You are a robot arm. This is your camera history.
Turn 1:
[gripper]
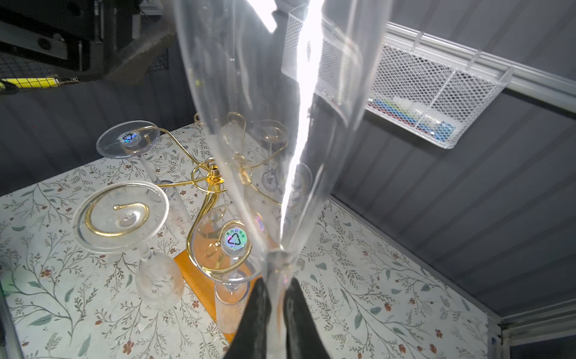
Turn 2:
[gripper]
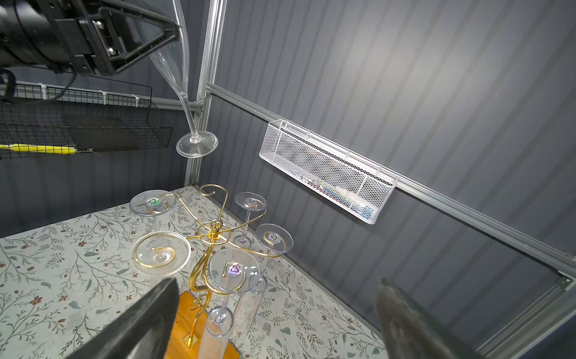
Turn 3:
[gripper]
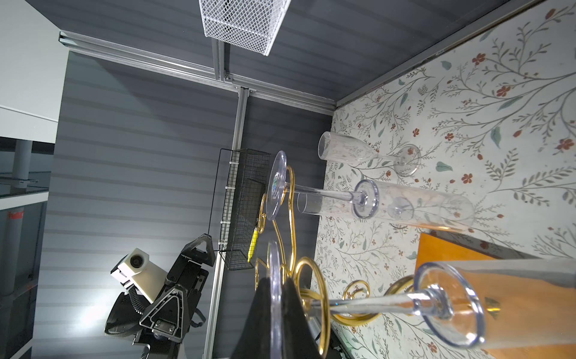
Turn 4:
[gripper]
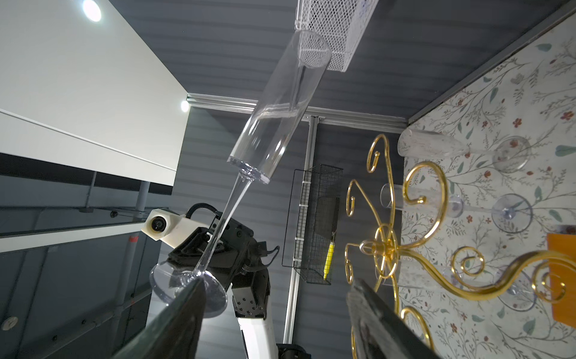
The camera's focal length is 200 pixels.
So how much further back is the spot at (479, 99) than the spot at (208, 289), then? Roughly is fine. 0.32 m.
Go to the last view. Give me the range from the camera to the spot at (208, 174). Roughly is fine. 0.87 m.
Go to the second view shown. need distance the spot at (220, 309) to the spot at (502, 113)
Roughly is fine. 0.68 m.
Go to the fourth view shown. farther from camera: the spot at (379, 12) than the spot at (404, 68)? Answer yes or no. No.
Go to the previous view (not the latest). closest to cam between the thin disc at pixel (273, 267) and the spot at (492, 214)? The thin disc at pixel (273, 267).
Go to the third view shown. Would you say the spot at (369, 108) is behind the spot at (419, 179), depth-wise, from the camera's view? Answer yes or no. Yes.
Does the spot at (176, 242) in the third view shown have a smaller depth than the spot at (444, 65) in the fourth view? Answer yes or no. No.
